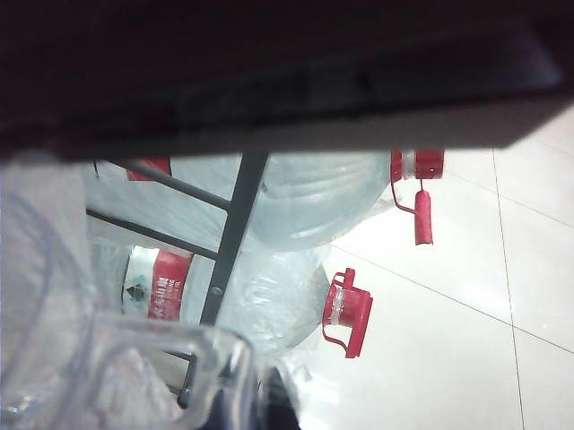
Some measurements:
* **real distance the spot at (524, 354) to the dark metal rack at pixel (232, 237):** 99.8 cm
* **depth of the dark metal rack at pixel (232, 237):** 39.1 cm
* **distance the spot at (377, 185) to the spot at (445, 263):** 85.0 cm
* **the spot at (513, 264) ↔ the spot at (178, 275) distance:** 109.3 cm
